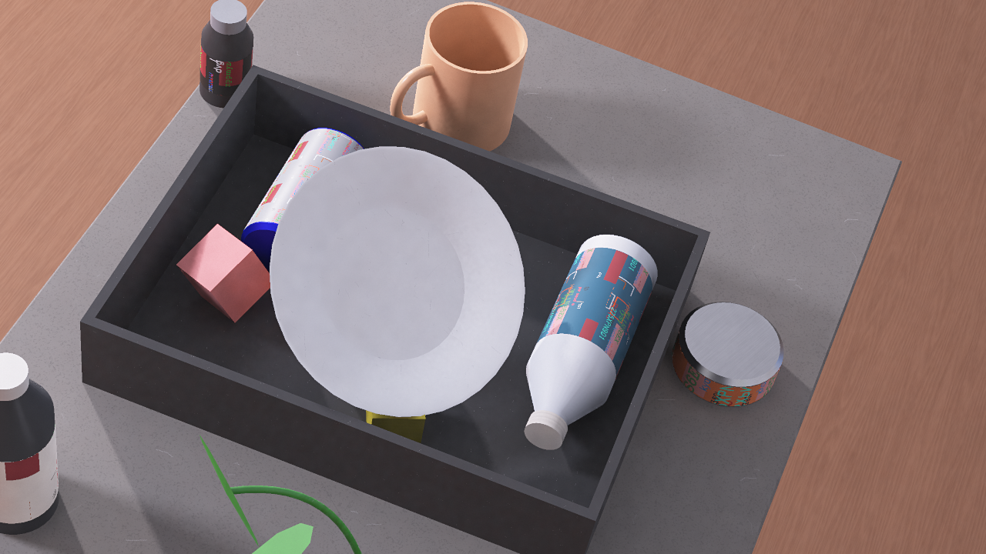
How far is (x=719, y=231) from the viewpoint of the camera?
1659 mm

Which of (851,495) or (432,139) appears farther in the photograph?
(851,495)

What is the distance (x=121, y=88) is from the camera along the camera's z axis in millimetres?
2804

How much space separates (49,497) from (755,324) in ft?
1.855

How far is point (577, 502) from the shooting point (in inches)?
57.41

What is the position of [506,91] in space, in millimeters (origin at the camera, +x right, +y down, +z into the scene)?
(11, -156, 1629)

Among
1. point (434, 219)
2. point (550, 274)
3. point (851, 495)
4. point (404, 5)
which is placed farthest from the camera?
point (851, 495)

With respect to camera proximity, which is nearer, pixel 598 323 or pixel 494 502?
pixel 494 502

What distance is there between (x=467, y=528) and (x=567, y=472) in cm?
9.6

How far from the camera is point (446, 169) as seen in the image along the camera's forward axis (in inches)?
58.34

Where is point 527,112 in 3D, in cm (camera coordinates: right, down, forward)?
(3.0, -14.5, 171.7)

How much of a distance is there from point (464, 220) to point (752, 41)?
1.660 m

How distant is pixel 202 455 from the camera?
144.2 centimetres

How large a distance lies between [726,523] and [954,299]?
4.577 feet

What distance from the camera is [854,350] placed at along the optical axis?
8.800 ft

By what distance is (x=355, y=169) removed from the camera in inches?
57.21

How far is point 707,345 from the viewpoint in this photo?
1531 mm
